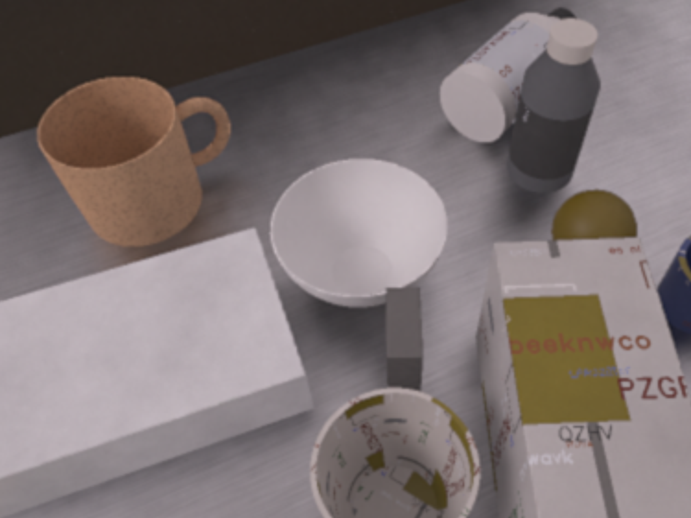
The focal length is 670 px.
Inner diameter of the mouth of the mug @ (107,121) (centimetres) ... 8.8 centimeters
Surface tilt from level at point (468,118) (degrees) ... 90 degrees
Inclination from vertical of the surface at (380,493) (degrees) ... 90 degrees
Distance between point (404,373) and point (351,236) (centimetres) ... 14.5 centimeters
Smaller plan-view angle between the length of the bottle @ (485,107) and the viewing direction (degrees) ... 46 degrees
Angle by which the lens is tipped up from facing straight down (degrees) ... 36 degrees
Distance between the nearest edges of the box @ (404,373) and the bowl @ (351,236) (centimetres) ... 0.7 centimeters
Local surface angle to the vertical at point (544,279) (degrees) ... 90 degrees
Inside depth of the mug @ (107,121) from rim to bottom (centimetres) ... 7.8 centimeters
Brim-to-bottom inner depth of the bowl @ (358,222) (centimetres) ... 5.3 centimeters
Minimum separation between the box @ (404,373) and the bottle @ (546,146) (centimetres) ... 16.5 centimeters
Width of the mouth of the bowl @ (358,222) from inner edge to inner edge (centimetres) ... 11.2 centimeters
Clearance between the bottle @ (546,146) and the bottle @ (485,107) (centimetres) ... 0.7 centimeters
